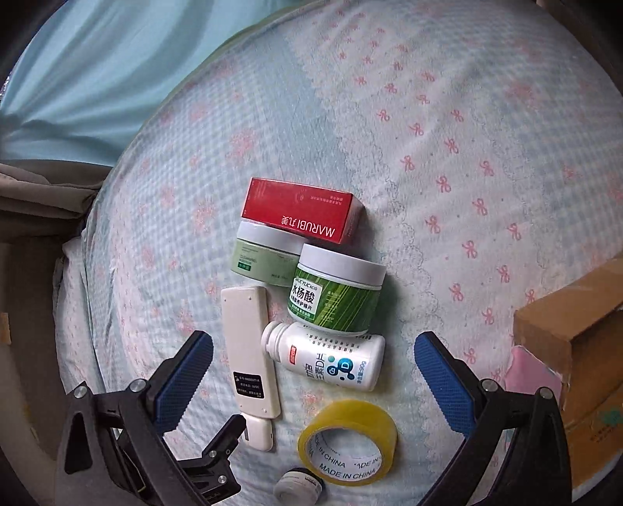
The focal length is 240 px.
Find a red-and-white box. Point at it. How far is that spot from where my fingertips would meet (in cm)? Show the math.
Where the fingertips would meet: at (314, 332), depth ≈ 12.9 cm
Red-and-white box: at (312, 211), depth ≈ 18.9 cm
Ahead = object depth - fingertip depth = 18.9 - 12.9 = 6.0 cm
Right of the fingertips ≈ -0.1 cm
Down from the fingertips ≈ -8.0 cm
Straight-line distance = √(ahead² + right² + down²) = √(6.0² + (-0.1)² + (-8.0)²) = 10.0 cm
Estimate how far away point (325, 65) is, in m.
0.223
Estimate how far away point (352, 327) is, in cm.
16.2
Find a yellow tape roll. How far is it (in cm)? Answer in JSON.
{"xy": [366, 419], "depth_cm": 17.8}
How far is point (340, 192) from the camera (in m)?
0.180
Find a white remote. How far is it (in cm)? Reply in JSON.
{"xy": [245, 313], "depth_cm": 24.7}
